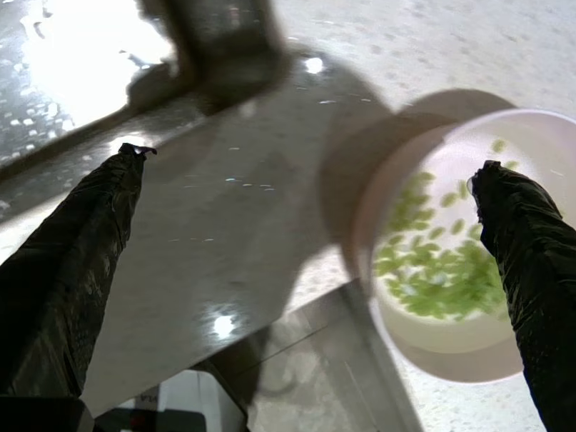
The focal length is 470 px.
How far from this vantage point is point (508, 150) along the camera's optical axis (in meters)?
0.222

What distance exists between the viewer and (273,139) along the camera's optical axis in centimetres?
20.7

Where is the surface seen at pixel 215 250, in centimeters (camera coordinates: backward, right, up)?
(-21.3, -3.3, -1.5)

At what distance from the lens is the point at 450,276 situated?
0.234m

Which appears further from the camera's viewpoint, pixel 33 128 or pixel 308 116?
pixel 33 128

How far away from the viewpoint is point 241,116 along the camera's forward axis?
200mm

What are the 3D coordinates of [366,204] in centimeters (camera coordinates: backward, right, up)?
(-22.2, 3.7, 0.6)

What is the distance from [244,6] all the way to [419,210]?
4.77 inches

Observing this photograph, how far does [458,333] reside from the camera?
0.230m

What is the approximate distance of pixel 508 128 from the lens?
0.209m

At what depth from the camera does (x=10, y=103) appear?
1.160 feet

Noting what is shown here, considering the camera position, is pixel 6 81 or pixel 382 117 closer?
pixel 382 117

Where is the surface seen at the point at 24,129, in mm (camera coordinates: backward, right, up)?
(-360, -211, 69)

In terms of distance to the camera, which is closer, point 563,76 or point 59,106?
point 563,76

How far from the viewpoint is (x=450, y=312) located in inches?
9.23

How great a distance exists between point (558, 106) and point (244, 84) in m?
0.170

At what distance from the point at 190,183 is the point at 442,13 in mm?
141

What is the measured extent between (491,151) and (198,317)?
15.8cm

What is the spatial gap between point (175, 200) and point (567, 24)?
0.689 ft

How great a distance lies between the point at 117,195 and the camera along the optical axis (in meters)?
0.111

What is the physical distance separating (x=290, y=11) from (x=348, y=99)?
0.154 feet
